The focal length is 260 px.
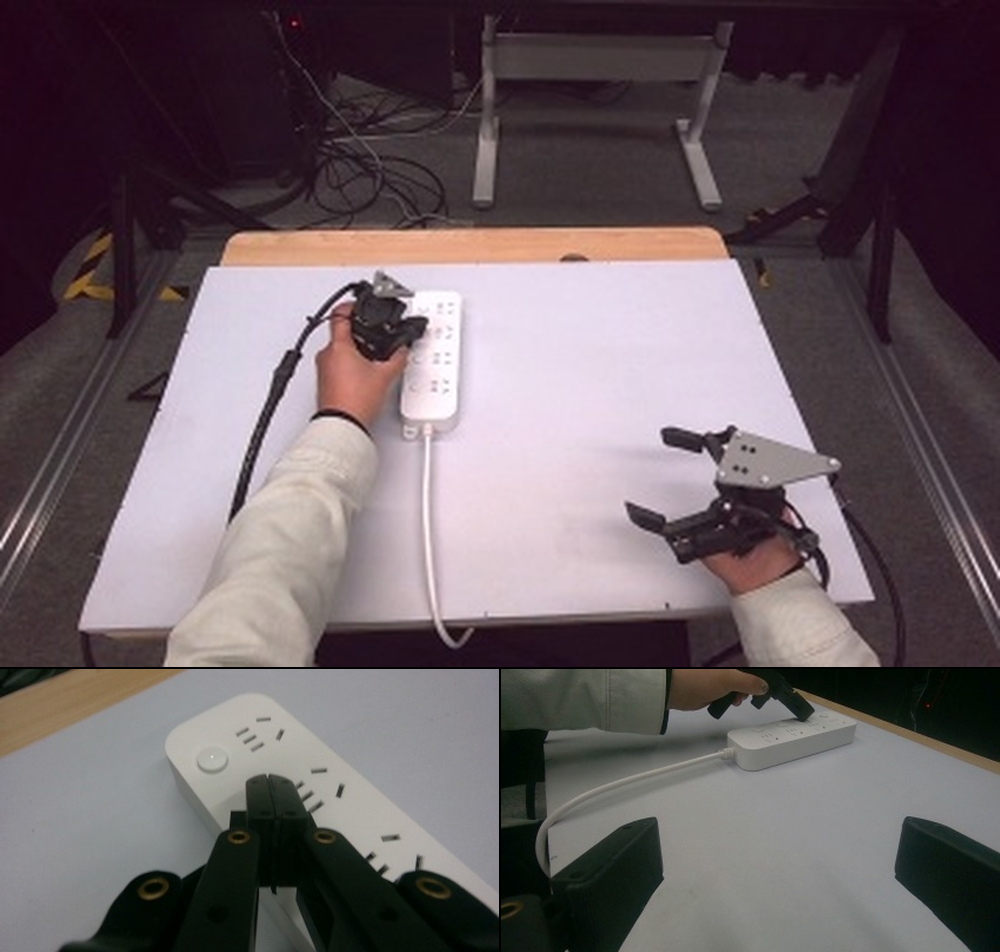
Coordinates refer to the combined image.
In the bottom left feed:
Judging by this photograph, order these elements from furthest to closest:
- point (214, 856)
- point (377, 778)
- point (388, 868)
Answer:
point (377, 778) → point (388, 868) → point (214, 856)

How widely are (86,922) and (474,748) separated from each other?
247mm

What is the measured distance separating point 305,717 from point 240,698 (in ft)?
0.184

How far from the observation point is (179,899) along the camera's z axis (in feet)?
0.197

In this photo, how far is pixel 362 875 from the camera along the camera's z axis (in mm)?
62

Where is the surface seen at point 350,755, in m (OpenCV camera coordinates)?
(0.064, -0.035, 0.164)

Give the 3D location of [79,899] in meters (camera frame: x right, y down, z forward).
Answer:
(-0.083, 0.043, 0.124)

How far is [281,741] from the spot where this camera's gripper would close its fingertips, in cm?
4.2

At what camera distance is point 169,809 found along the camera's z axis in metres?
0.146

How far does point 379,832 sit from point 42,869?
0.165 m

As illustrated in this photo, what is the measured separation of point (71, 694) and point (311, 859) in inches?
10.05

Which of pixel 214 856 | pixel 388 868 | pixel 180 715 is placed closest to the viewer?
pixel 214 856

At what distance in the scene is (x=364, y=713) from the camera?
18.2cm

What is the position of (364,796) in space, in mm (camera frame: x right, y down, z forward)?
(52, -6, 115)

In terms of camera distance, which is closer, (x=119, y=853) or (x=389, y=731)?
(x=119, y=853)

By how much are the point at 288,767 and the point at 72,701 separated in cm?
20.8

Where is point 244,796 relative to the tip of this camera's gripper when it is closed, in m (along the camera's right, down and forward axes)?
(-0.012, -0.009, 0.005)

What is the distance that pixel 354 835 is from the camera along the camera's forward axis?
0.349 feet

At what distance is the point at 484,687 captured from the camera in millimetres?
193

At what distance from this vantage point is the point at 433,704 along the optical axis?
0.186 meters

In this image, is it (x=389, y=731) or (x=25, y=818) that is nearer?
(x=25, y=818)

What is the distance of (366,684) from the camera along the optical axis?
19.6cm

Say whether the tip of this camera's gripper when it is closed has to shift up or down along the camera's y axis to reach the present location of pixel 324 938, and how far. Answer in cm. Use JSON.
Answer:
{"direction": "down", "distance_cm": 3.2}

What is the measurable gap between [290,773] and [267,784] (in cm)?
2.9

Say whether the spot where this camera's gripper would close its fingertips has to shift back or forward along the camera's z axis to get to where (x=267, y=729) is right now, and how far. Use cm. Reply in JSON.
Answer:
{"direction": "forward", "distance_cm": 2.3}

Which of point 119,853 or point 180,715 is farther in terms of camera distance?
point 180,715

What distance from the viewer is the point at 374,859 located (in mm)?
102
